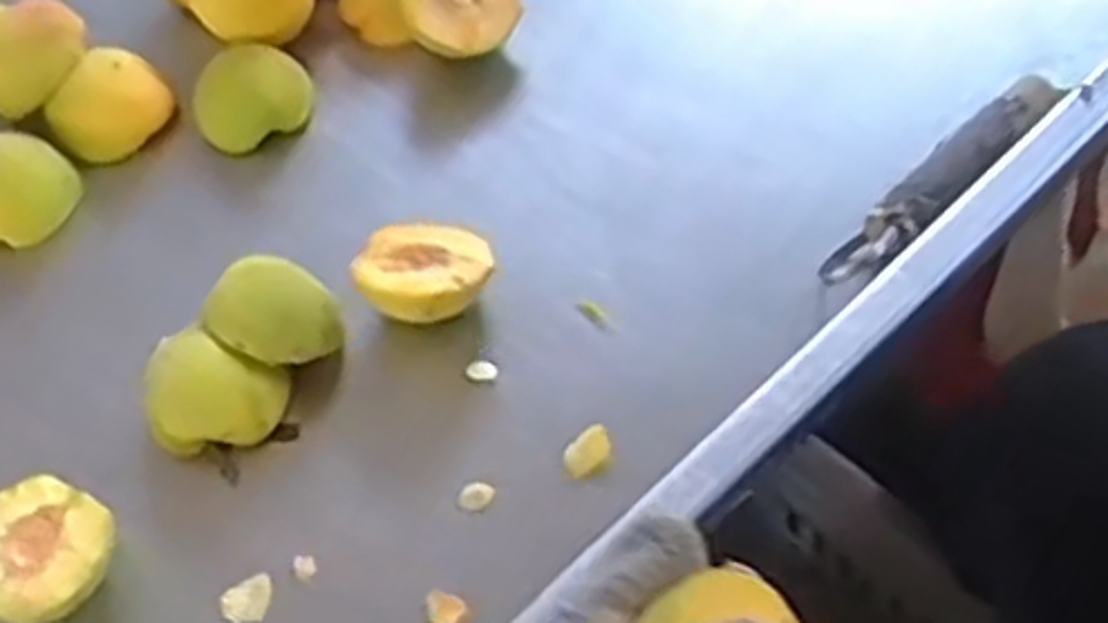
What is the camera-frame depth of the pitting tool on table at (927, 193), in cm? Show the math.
Edges: (828, 284), (1045, 77)
True span across the line of sight: about 13.0 cm
Span in the image = sqrt((1045 - 828)^2 + (284 - 77)^2) = 300 px
Focal length: about 1360 px
Distance from the camera = focal length * true span / span in the image = 1360 * 13.0 / 300 = 58.9 cm
